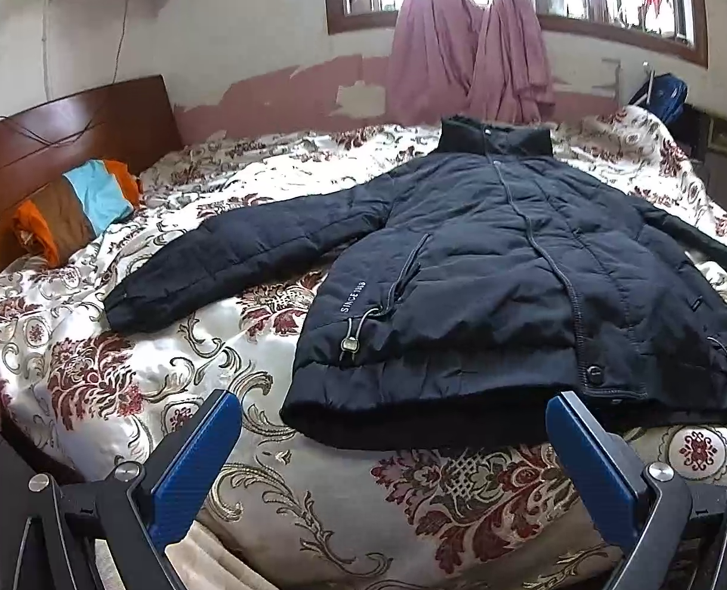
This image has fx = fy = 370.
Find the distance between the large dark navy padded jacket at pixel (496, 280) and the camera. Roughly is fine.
About 29 cm from the camera.
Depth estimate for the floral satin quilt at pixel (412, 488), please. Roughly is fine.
I'd say 25 cm.
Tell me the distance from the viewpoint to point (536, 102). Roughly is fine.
Its depth is about 122 cm.
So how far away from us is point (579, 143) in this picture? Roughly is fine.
About 109 cm.
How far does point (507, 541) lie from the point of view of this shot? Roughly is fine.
That's 21 cm.
